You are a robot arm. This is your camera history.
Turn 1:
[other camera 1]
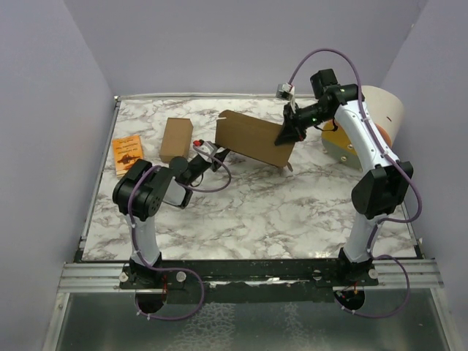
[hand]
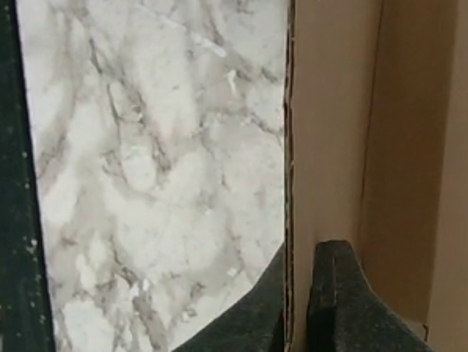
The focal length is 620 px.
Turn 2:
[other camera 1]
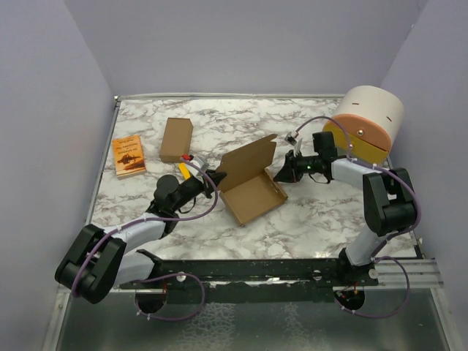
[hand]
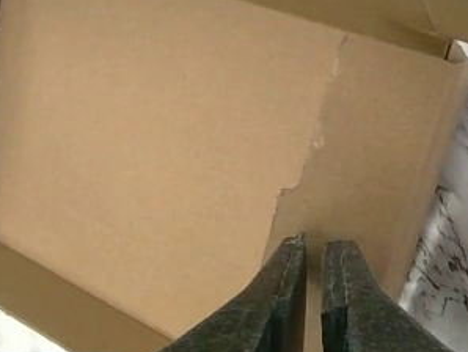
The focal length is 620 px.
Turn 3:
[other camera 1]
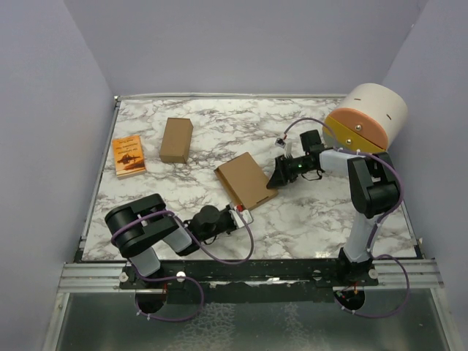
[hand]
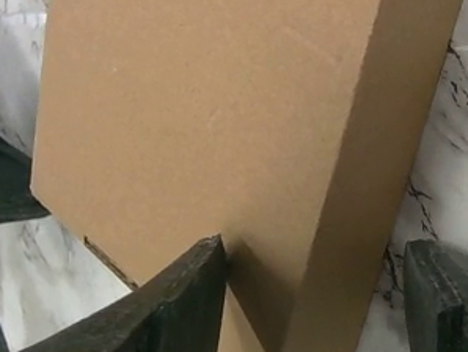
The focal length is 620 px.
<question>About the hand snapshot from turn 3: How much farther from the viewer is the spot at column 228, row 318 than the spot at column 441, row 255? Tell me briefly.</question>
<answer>Something like 3.3cm.</answer>
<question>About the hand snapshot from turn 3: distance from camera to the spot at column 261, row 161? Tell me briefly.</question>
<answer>About 14.1cm.</answer>
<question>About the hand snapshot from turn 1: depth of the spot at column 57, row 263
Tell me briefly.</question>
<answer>Maybe 48.4cm.</answer>
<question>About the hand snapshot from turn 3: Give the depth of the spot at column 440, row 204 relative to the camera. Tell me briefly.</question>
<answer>Roughly 14.3cm from the viewpoint.</answer>
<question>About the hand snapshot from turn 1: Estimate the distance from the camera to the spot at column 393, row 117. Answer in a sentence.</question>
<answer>It's roughly 20.7cm from the lens.</answer>
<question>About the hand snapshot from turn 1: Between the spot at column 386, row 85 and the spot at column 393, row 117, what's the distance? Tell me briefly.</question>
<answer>Roughly 1.2cm.</answer>
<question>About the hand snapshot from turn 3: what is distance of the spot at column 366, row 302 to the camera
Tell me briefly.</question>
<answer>Roughly 16.1cm.</answer>
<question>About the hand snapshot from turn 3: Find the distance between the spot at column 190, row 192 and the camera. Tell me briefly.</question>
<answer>About 16.3cm.</answer>
